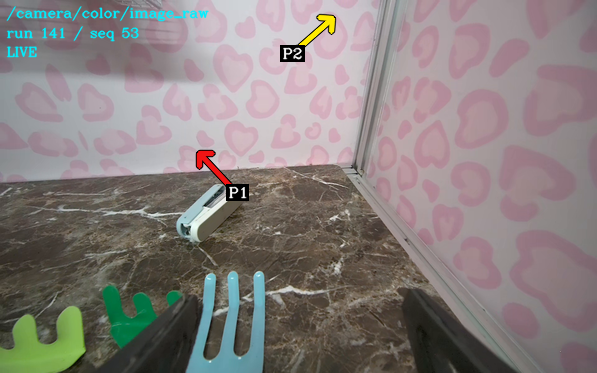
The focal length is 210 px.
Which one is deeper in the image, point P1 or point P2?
Point P1.
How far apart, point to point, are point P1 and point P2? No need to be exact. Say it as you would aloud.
Thirty-eight centimetres.
